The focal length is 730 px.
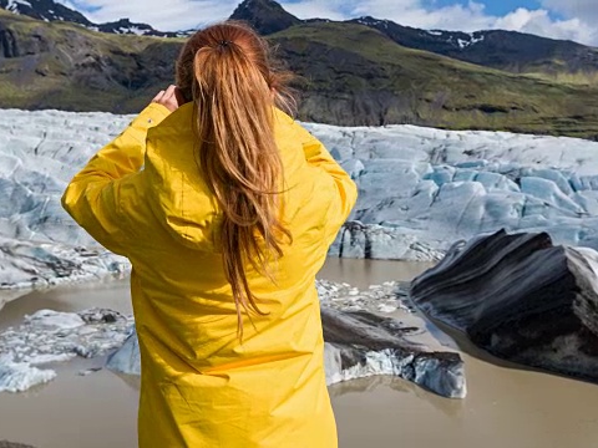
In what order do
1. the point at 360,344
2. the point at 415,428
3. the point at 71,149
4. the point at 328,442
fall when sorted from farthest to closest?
the point at 71,149
the point at 360,344
the point at 415,428
the point at 328,442

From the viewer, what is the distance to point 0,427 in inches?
179

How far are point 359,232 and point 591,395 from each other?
7.08 meters

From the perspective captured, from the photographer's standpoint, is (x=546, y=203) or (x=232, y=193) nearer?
(x=232, y=193)

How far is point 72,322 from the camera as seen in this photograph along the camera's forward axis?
724 cm

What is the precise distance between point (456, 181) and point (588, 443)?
11392mm

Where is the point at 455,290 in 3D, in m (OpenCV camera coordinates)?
(1.72, 0.73, 8.08)

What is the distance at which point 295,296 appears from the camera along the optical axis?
1627mm

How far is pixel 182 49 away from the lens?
1655mm

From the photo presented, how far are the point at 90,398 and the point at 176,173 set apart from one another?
13.3 ft

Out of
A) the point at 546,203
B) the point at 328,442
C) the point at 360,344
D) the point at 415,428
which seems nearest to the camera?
the point at 328,442

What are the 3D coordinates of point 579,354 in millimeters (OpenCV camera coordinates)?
(2210, 1024, 5785)

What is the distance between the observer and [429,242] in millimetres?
13044

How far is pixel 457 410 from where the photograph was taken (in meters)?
5.01

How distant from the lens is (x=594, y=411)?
5.09 metres

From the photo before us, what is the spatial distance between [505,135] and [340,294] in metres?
12.7

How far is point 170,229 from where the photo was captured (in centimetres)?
145

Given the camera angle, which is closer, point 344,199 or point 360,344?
point 344,199

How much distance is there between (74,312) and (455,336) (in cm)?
396

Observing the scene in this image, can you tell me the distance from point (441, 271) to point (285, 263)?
7.47 m

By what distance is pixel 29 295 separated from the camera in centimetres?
898

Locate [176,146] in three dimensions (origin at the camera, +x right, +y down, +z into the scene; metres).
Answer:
(-0.25, -0.16, 1.49)
